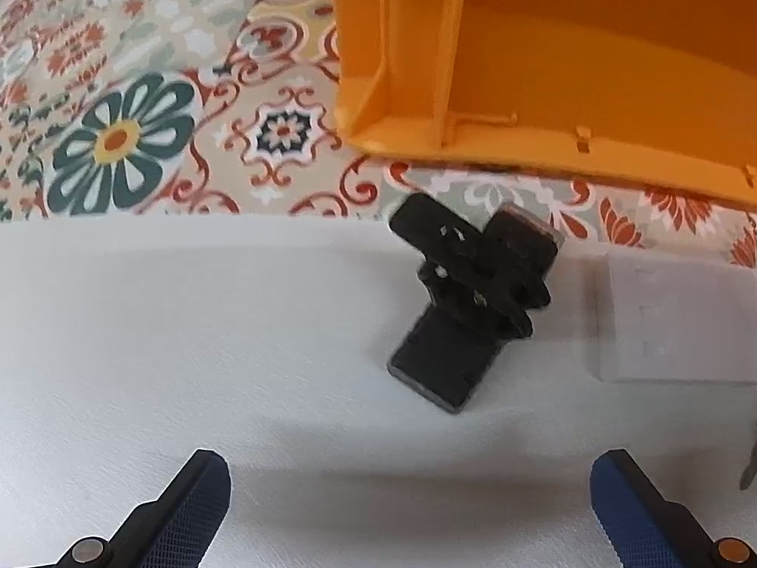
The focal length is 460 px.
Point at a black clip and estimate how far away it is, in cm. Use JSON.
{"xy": [484, 281], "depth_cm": 12.0}
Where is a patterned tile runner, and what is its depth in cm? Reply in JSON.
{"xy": [162, 81], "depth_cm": 19.8}
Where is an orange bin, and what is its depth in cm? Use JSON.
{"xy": [588, 37], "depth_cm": 12.2}
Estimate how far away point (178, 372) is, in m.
0.15
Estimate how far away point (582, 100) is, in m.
0.15
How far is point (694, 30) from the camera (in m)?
0.11
